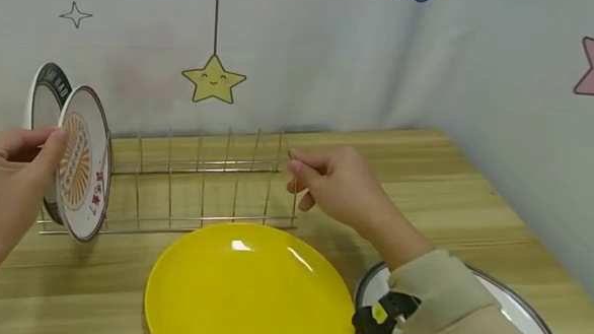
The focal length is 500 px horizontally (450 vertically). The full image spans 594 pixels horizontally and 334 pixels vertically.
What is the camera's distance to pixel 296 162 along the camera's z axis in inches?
22.15

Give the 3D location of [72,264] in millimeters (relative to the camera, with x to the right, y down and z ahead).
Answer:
(-236, 118, 516)

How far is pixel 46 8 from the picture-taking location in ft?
1.77

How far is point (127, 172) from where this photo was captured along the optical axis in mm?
625

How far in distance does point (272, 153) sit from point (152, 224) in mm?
184

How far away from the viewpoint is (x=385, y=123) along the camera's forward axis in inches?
30.91

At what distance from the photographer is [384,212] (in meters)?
0.49

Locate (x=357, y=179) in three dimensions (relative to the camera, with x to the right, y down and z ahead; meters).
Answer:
(0.054, 0.012, 0.506)

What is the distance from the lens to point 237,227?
1.816 ft

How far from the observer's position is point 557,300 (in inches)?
23.73

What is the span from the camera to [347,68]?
2.312 feet

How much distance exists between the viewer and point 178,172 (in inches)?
25.34

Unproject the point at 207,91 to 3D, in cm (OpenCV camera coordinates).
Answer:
(-12.3, -11.6, 68.8)
